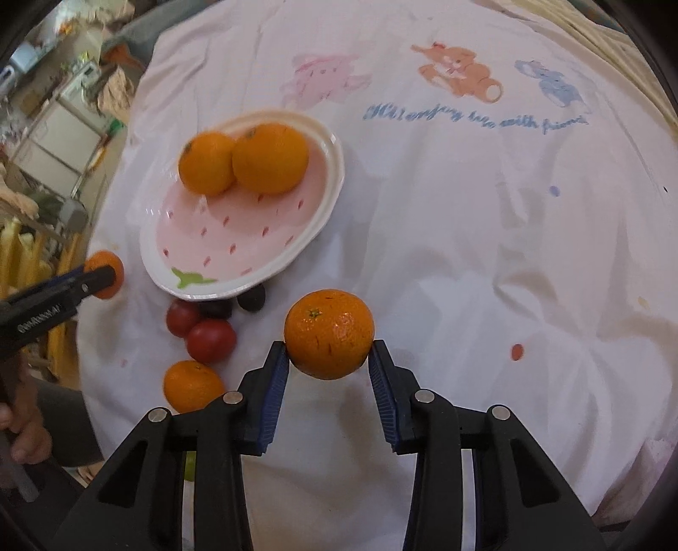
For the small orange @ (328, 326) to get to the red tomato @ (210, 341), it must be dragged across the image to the left.
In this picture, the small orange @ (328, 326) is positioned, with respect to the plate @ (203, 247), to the right.
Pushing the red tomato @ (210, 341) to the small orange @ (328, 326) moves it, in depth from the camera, closer
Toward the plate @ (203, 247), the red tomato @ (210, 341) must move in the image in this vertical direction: up.
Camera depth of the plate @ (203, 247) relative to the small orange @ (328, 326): farther.
